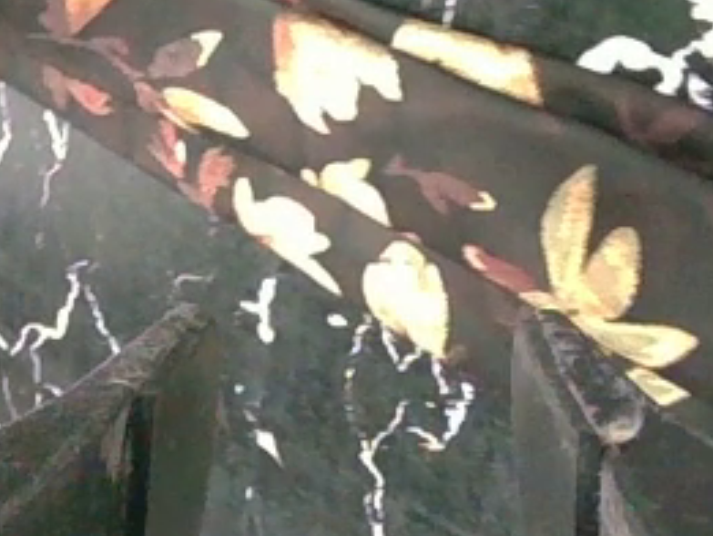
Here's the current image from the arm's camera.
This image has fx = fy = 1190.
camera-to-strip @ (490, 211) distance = 20 cm
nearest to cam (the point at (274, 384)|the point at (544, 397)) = the point at (544, 397)
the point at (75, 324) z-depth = 30 cm
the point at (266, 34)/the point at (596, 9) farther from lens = the point at (266, 34)
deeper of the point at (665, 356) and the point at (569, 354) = the point at (665, 356)
